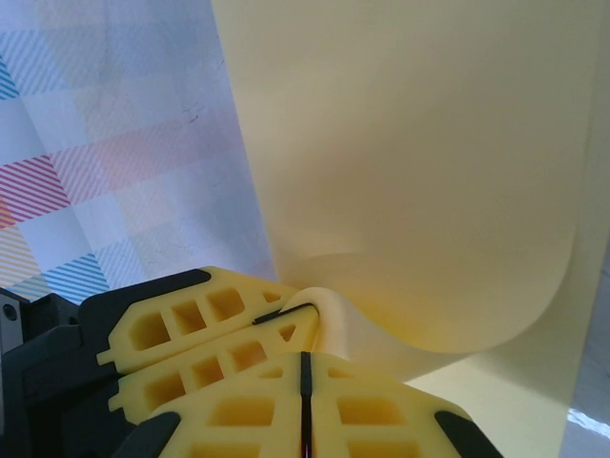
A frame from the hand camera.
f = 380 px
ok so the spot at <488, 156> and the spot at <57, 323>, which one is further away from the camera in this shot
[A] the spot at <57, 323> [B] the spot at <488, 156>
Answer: [A] the spot at <57, 323>
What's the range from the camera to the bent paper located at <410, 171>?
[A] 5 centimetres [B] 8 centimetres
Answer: [B] 8 centimetres
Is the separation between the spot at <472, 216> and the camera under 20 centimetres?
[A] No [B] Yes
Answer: [B] Yes
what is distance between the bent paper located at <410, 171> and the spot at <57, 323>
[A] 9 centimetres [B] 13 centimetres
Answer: [B] 13 centimetres
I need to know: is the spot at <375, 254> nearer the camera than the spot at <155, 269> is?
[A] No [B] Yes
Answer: [B] Yes
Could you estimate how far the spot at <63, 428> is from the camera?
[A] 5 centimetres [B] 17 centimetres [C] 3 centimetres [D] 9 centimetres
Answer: [D] 9 centimetres
